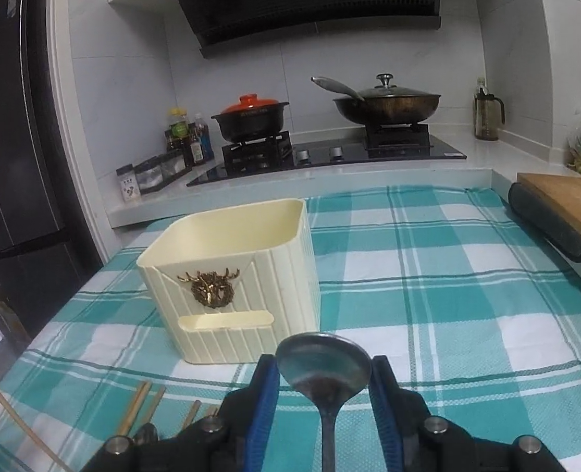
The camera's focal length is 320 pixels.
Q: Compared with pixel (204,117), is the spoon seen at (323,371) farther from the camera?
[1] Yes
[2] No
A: 2
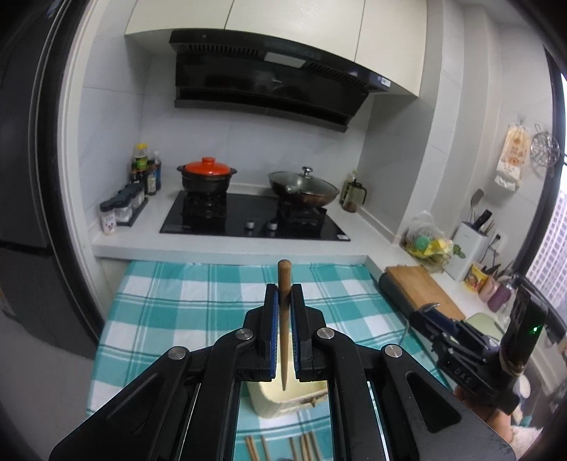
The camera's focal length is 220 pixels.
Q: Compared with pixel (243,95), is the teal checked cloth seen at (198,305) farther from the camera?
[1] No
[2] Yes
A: 1
